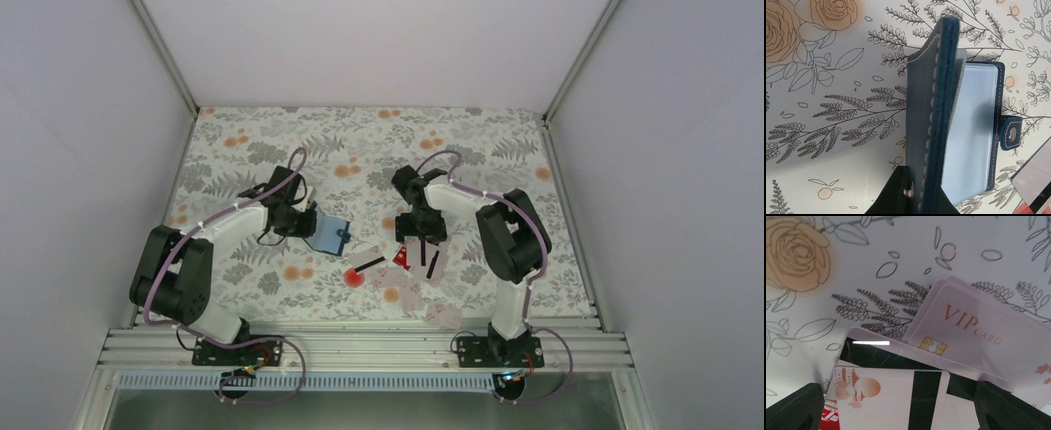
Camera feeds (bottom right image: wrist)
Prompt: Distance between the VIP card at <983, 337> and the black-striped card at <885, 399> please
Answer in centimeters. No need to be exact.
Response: 6 cm

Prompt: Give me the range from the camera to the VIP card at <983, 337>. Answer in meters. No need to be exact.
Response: 0.09 m

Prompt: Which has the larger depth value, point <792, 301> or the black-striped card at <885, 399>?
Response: the black-striped card at <885, 399>

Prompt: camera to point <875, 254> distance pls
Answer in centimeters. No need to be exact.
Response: 7 cm

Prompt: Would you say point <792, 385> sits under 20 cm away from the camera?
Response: yes

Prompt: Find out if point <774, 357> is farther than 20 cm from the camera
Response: no

